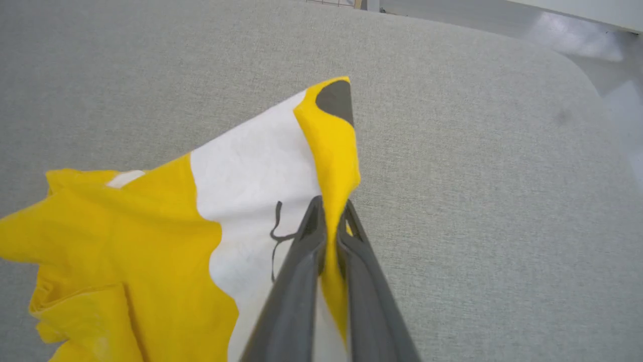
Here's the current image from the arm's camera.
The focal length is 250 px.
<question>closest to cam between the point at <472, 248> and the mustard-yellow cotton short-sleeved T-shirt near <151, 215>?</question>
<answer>Closer: the mustard-yellow cotton short-sleeved T-shirt near <151, 215></answer>
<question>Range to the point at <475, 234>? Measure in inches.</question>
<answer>Around 7.7 in.</answer>
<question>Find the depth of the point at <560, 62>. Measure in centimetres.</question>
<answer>The depth is 30.8 cm.</answer>
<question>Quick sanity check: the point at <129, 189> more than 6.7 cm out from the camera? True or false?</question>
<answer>true</answer>
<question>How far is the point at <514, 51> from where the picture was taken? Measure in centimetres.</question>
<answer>The point at <514, 51> sits about 30.3 cm away.</answer>
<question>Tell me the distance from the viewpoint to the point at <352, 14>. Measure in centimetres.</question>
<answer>Maybe 29.7 cm.</answer>
